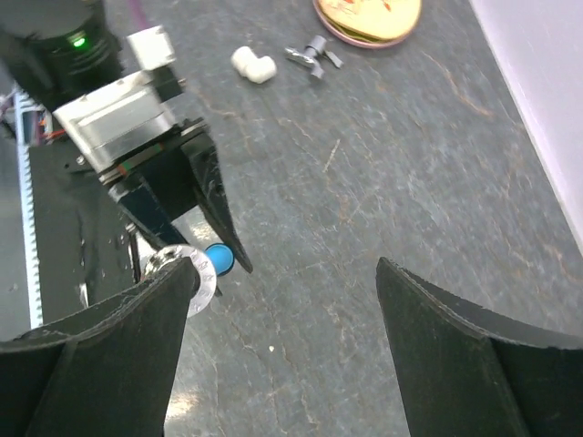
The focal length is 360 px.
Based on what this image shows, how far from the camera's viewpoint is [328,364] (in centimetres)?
48.3

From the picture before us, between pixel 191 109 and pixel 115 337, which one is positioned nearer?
pixel 115 337

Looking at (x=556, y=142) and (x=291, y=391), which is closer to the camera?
(x=291, y=391)

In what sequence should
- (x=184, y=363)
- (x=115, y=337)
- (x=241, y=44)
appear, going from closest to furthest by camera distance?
(x=115, y=337) → (x=184, y=363) → (x=241, y=44)

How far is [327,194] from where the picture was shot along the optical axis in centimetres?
55.4

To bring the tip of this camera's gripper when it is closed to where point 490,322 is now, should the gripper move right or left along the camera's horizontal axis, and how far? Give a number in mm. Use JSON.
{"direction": "right", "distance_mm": 49}

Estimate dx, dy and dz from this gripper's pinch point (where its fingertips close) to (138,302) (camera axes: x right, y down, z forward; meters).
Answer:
(-0.040, 0.002, -0.051)

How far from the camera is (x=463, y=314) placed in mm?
89

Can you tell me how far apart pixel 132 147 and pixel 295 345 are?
1.225ft

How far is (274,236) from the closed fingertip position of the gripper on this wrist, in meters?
0.373

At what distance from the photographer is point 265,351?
475 millimetres

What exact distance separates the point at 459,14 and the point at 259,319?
0.711 metres

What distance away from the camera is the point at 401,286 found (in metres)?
0.118

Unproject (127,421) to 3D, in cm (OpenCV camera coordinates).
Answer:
(-4.1, 5.1, 8.8)

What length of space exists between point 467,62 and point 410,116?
0.189 metres

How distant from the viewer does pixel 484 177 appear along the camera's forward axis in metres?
0.612

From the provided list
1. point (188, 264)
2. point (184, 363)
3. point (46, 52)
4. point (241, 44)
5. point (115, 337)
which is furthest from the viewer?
point (241, 44)

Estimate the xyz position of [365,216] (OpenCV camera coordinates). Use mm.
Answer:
(118, -5, 554)

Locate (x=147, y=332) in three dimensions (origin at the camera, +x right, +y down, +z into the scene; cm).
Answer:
(-4.1, 3.2, 10.0)

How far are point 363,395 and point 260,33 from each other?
0.601 meters

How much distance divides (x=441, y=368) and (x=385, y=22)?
680mm

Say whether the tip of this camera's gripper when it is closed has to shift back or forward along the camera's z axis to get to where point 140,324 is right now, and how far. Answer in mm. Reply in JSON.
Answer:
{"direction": "back", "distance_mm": 53}

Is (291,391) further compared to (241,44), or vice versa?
(241,44)

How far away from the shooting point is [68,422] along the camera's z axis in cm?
6.7

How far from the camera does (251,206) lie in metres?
0.528

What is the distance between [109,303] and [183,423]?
0.416 meters

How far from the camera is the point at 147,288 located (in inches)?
4.36
